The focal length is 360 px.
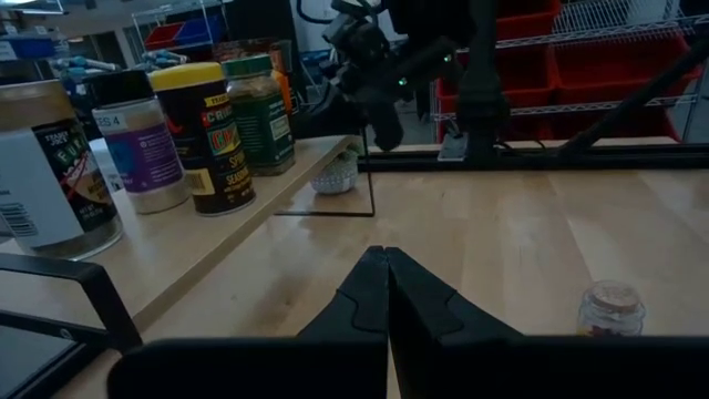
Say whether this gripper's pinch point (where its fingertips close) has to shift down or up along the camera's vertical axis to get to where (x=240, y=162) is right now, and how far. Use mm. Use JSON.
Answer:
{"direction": "up", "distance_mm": 50}

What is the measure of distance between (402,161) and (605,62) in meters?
1.613

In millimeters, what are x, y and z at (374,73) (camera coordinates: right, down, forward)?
(19, -139, 386)

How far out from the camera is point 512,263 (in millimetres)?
417

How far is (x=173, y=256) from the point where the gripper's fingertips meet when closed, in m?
0.175

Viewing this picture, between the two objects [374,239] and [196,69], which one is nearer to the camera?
[196,69]

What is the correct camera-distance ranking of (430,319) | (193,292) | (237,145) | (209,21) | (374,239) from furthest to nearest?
(209,21)
(374,239)
(193,292)
(237,145)
(430,319)

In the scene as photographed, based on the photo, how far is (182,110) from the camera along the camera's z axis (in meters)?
0.242

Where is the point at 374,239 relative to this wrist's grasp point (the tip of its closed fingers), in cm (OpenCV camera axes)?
(1.5, 3.3, 39.5)

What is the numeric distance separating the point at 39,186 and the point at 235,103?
153 mm

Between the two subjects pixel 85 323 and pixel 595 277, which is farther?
pixel 595 277

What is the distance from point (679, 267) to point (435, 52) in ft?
1.130

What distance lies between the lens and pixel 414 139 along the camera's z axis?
3.147 m

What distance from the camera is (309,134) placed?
1.332 ft

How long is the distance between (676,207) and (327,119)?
481 mm

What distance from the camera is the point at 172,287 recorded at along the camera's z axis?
199mm

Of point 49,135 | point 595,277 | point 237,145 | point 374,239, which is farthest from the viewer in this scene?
point 374,239

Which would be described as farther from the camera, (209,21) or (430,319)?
(209,21)

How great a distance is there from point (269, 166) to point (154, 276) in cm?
15.5

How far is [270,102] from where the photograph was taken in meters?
0.323

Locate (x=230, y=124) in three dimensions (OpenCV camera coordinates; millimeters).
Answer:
(-93, -58, 265)

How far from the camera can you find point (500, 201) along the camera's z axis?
56.2 cm

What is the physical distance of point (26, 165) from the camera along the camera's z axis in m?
0.207

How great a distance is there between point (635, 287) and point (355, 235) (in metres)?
0.329

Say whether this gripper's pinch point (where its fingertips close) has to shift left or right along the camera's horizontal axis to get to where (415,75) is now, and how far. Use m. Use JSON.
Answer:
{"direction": "right", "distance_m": 0.055}

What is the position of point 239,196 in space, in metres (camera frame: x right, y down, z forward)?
(-0.091, -0.005, 0.279)

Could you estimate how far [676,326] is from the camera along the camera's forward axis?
0.307 meters
